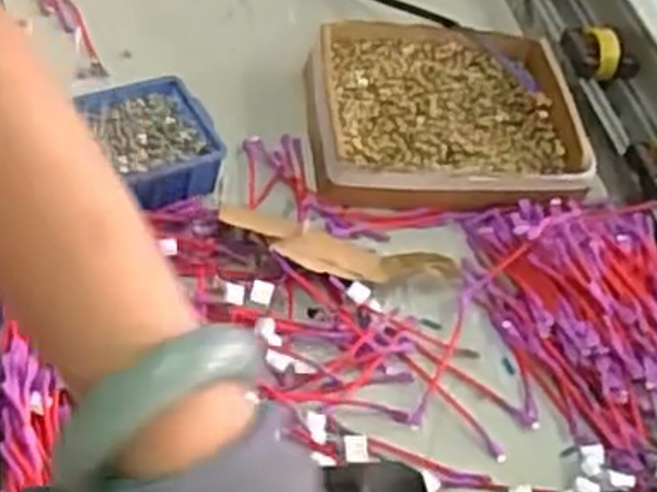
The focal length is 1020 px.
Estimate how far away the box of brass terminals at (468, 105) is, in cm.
87.5
